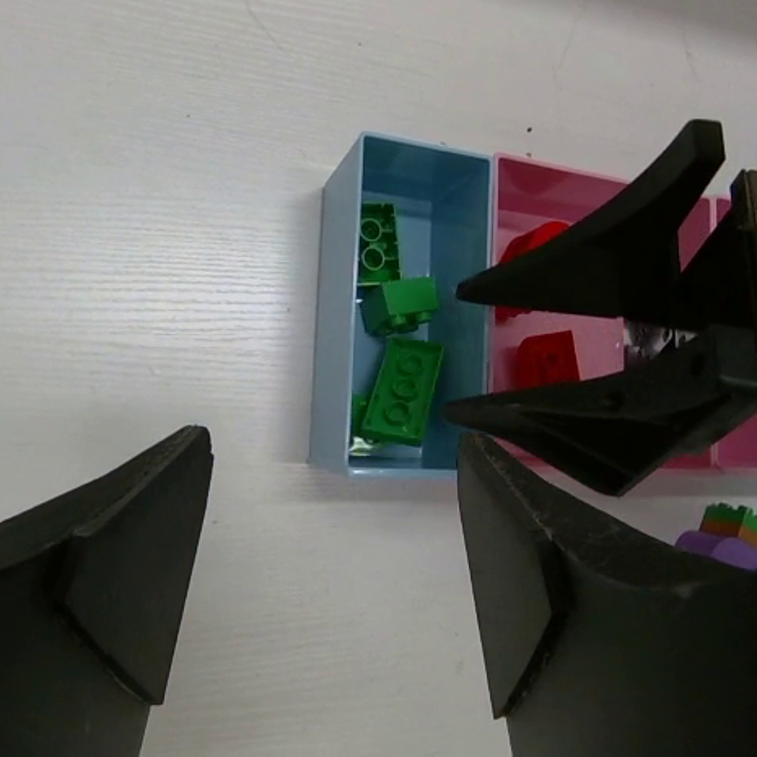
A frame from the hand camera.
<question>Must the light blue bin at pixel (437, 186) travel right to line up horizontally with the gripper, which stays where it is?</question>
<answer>nope</answer>
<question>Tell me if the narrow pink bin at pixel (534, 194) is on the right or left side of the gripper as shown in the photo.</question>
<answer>right</answer>
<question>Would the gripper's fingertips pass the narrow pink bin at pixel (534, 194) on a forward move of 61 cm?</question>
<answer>yep</answer>
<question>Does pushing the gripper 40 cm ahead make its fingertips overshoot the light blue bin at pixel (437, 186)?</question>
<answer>yep</answer>
